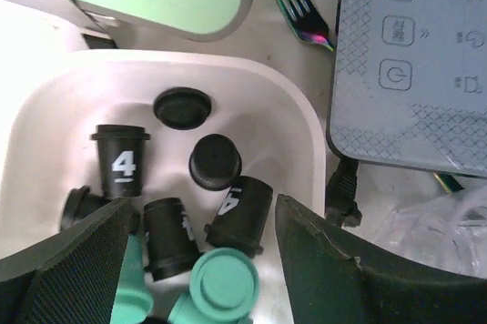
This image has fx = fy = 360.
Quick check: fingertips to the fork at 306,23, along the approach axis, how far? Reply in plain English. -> Along the gripper's pointing direction, the fork at 306,23 lies ahead of the fingertips by 147 millimetres.
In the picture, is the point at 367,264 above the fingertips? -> No.
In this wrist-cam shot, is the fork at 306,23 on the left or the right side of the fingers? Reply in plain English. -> From the hand's current position, the fork at 306,23 is to the right.
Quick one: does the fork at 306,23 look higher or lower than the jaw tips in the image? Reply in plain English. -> In the image, the fork at 306,23 appears higher than the jaw tips.
